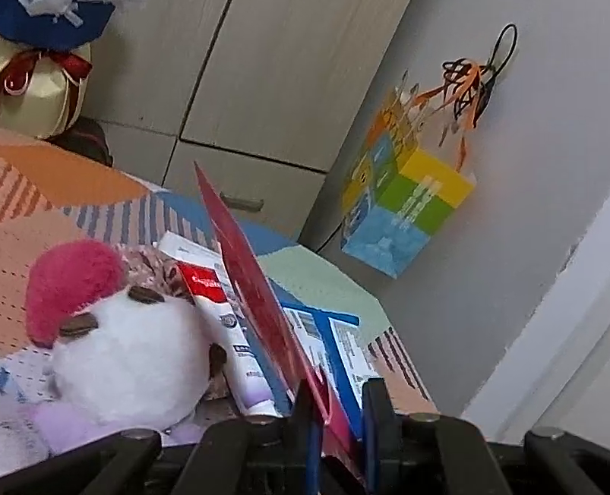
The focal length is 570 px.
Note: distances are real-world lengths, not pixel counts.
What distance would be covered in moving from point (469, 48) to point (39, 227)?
0.784 meters

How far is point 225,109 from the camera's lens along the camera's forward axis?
3.526 ft

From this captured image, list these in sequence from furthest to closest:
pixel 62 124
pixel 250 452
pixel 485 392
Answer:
pixel 62 124 → pixel 485 392 → pixel 250 452

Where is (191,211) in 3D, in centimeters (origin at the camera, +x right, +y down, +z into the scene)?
(-10.6, -3.4, 52.0)

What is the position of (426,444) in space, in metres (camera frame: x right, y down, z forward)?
(0.023, 0.037, 0.100)

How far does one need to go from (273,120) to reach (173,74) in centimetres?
22.8

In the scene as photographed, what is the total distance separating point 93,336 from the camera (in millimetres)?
240

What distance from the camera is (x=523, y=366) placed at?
710mm

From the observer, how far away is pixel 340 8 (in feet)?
3.384

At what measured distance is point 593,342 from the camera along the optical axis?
70.7 centimetres

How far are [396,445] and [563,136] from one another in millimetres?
685

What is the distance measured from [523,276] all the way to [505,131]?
228 mm

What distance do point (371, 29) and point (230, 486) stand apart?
1.113m

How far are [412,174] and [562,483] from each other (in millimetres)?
717

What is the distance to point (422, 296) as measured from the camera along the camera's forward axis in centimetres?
87.3

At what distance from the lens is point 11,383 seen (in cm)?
25.8

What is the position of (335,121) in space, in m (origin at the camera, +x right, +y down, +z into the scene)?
(0.062, -0.265, 1.169)

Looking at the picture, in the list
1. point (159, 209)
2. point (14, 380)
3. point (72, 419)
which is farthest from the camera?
point (159, 209)

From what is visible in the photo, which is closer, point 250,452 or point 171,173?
point 250,452

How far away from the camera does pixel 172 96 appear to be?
102.4cm

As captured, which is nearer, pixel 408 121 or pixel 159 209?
pixel 159 209

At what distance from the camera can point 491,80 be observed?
829mm

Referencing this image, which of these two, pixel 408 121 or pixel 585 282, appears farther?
pixel 408 121
